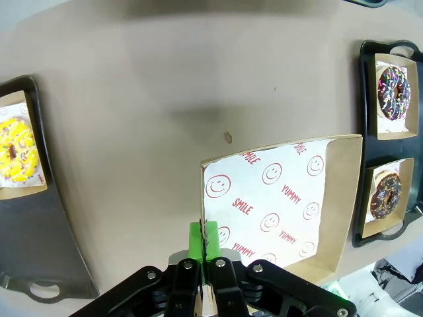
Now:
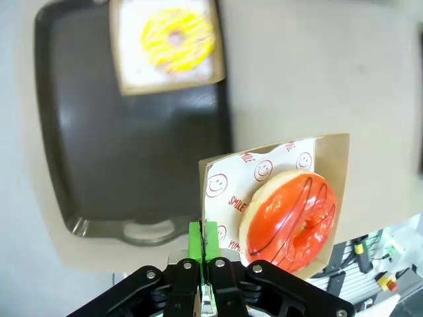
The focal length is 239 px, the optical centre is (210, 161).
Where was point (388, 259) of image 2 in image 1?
hidden
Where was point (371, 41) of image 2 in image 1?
[246, 94]
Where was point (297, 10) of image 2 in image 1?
[128, 85]
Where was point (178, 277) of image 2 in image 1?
on the gripper
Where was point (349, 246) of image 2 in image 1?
hidden
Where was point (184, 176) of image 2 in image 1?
[54, 254]
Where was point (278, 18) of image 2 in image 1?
[105, 101]
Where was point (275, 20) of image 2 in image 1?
[102, 104]
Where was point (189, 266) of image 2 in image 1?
on the gripper
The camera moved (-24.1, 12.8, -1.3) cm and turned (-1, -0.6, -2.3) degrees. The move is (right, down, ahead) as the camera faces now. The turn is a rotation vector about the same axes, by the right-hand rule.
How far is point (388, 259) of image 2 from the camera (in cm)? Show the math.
Match in image 1: hidden, so can't triangulate
Estimated depth: about 65.7 cm
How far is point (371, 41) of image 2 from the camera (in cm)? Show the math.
Match in image 1: (246, 94)
Lens distortion: too large to triangulate
Estimated depth: about 33.3 cm
